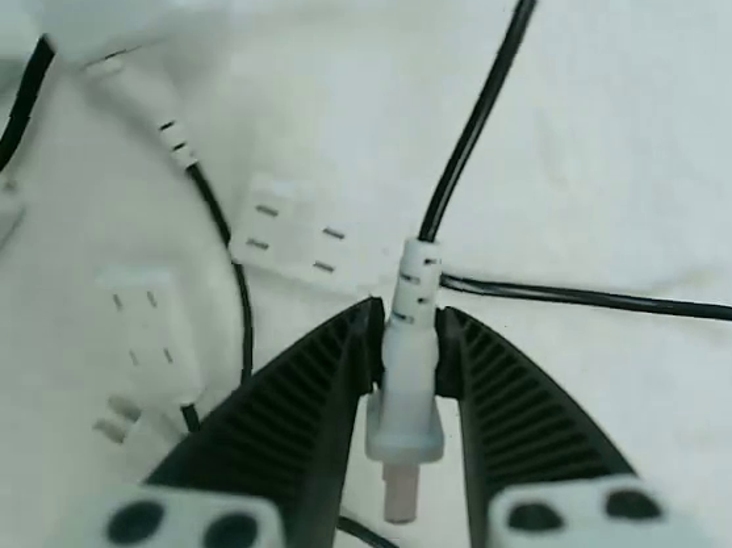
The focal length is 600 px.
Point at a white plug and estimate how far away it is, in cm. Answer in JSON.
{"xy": [145, 298], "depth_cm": 22.6}
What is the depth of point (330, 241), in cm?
21.2
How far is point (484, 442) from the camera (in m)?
0.093
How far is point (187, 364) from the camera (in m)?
0.234
